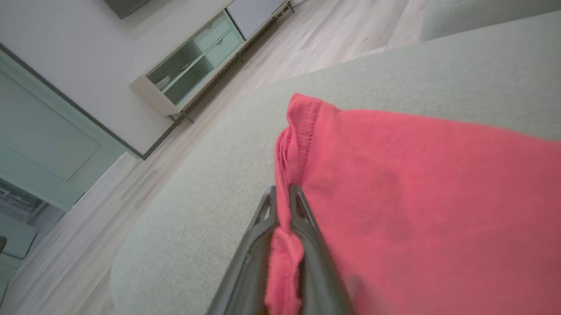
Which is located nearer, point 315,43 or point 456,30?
point 456,30

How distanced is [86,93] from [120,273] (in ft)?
6.515

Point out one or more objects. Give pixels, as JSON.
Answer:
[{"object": "garment", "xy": [307, 131]}]

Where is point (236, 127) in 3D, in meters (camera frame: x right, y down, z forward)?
(-0.077, -0.082, 0.377)

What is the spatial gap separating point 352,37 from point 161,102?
5.083 ft

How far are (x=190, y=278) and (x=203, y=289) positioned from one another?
25 millimetres

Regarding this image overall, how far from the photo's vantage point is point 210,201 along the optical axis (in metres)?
0.269

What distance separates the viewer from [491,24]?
0.326 meters

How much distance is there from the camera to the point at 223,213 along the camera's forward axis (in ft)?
0.786

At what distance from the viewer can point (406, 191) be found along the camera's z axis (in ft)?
0.385

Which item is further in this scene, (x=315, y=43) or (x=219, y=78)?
(x=219, y=78)

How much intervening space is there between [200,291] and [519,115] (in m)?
0.274

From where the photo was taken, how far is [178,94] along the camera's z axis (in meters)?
1.884

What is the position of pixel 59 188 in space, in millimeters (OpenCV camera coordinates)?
(-2187, 132, 2045)

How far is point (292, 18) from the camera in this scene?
8.066 feet

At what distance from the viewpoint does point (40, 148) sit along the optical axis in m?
1.870

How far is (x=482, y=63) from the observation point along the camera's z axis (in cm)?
17.6
